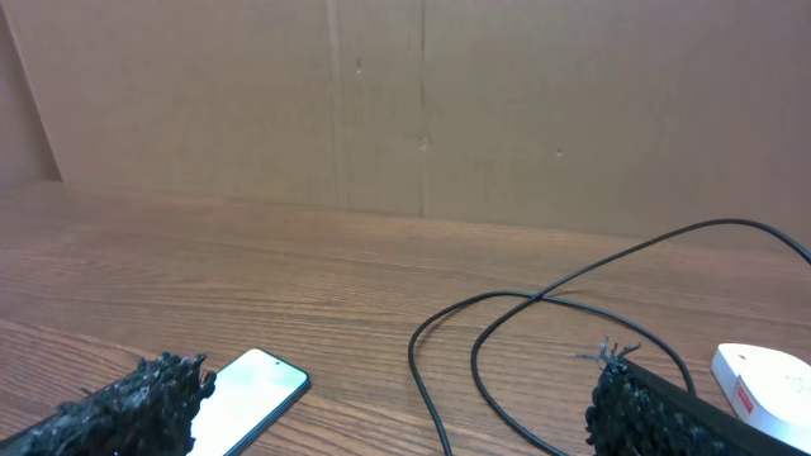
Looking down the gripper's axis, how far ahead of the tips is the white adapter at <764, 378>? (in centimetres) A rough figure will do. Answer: Roughly 14 centimetres.
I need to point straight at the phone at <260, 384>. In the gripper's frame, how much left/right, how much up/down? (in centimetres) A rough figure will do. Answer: Left by 12 centimetres and down by 19 centimetres.
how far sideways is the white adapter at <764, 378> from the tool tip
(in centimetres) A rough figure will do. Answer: Right by 24 centimetres.
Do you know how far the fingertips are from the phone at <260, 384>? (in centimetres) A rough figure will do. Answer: Roughly 29 centimetres.
